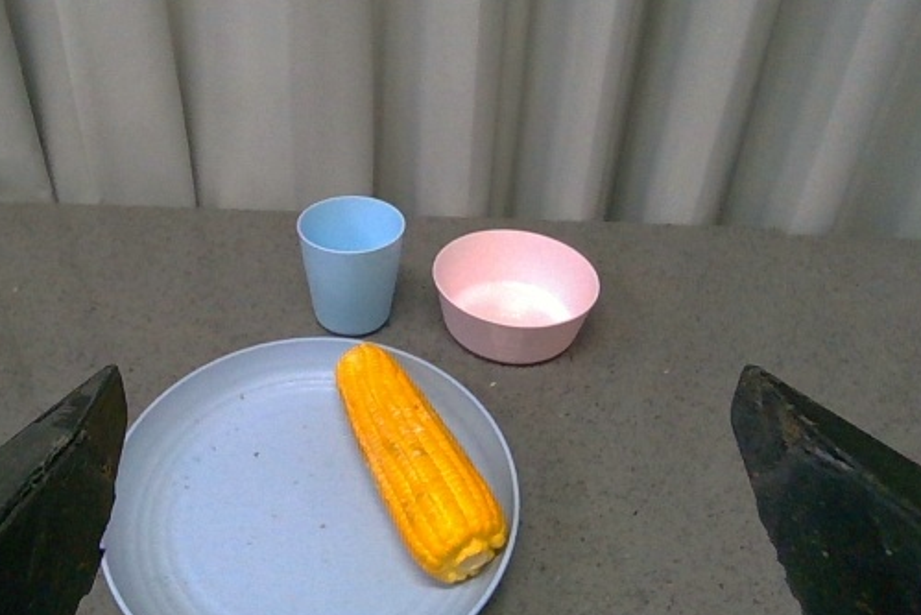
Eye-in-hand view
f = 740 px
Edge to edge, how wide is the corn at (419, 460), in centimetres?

I'd say 4.8 cm.

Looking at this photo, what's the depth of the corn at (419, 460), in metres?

0.384 m or so.

